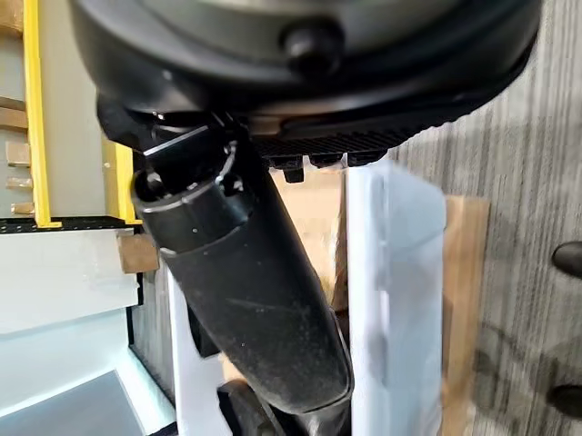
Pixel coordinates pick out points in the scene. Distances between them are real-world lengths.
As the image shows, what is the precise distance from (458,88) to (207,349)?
474 millimetres

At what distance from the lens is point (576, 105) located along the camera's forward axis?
43.7cm

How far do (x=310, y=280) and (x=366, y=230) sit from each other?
0.14m

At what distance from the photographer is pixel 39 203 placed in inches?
49.57

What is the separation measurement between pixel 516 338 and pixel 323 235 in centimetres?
47.3

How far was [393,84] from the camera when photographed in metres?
0.05

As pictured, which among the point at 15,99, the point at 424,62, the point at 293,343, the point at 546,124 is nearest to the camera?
the point at 424,62

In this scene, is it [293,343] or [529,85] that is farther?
[529,85]

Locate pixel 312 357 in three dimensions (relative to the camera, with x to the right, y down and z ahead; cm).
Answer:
(0.6, 3.6, 7.7)

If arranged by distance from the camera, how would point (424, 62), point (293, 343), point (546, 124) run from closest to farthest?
point (424, 62), point (293, 343), point (546, 124)

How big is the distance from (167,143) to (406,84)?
0.05 m

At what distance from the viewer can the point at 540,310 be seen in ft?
1.59

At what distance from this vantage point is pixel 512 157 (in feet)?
1.64

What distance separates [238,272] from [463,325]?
1.819ft

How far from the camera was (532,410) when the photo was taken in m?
0.50

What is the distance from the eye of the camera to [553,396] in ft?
1.56

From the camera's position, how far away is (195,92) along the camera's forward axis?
48 millimetres

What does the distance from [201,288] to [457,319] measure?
1.722ft

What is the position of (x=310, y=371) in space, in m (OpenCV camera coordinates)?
(0.006, 0.041, 0.079)

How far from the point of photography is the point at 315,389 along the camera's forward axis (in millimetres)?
82

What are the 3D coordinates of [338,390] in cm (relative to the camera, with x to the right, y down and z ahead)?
(1.5, 5.1, 8.6)

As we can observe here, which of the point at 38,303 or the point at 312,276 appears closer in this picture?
the point at 312,276

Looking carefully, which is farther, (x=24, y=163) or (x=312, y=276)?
(x=24, y=163)
